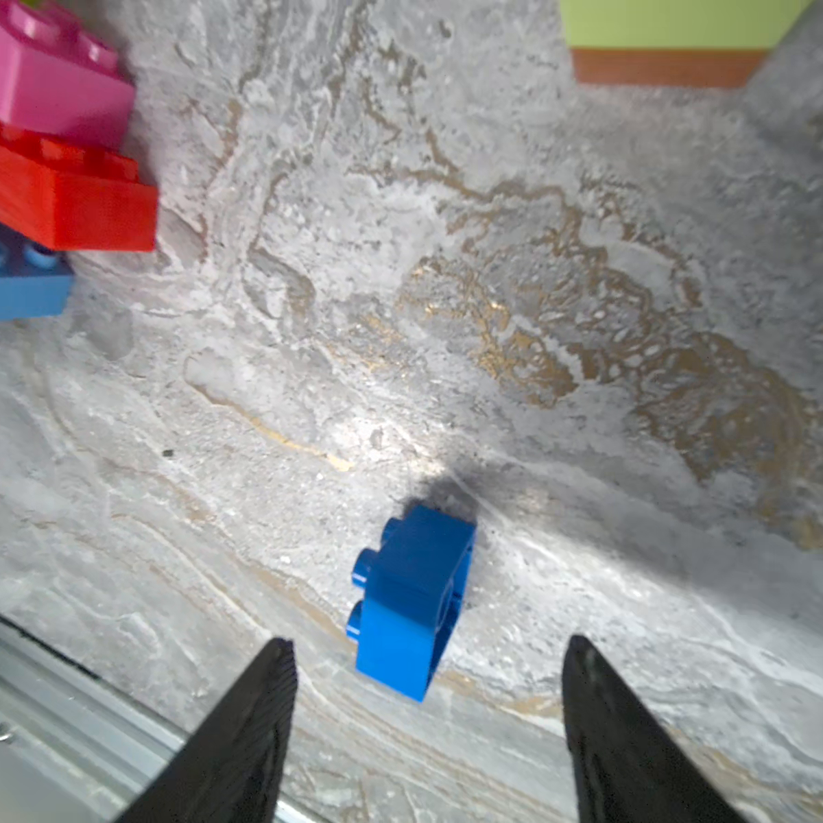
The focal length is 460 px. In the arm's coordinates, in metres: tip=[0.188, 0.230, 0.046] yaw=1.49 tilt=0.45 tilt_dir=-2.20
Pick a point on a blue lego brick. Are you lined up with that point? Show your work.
Blue lego brick: at (411, 578)
Spot straight below the gripper: (483, 568)
Error right in the picture ≈ -0.011 m
Error up in the picture ≈ 0.008 m (measured in the arm's xy plane; from this camera angle, the point appears below the landing spot)
Picture right, in the arm's axes = (cos(yaw), sin(yaw)) = (cos(1.49), sin(1.49)) = (0.081, 0.997)
Picture up, in the arm's axes = (-sin(yaw), cos(yaw)) = (-0.997, 0.081)
Move = error right * picture right + error up * picture up = -0.011 * (0.081, 0.997) + 0.008 * (-0.997, 0.081) = (-0.009, -0.010) m
Goal = tip + move = (0.188, 0.230) + (-0.009, -0.010) = (0.179, 0.220) m
Distance to move = sqrt((-0.009)^2 + (-0.010)^2) = 0.013 m
Lined up (within 0.02 m)? 0.013 < 0.02, so yes
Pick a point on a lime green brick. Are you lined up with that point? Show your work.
Lime green brick: at (594, 29)
Spot straight below the gripper: (483, 568)
Error right in the picture ≈ 0.021 m
Error up in the picture ≈ 0.109 m
Picture right, in the arm's axes = (cos(yaw), sin(yaw)) = (cos(1.49), sin(1.49)) = (0.081, 0.997)
Picture up, in the arm's axes = (-sin(yaw), cos(yaw)) = (-0.997, 0.081)
Move = error right * picture right + error up * picture up = 0.021 * (0.081, 0.997) + 0.109 * (-0.997, 0.081) = (-0.107, 0.030) m
Goal = tip + move = (0.188, 0.230) + (-0.107, 0.030) = (0.081, 0.260) m
Distance to move = sqrt((-0.107)^2 + 0.030^2) = 0.111 m
Lined up (within 0.02 m)? 0.111 >= 0.02, so no
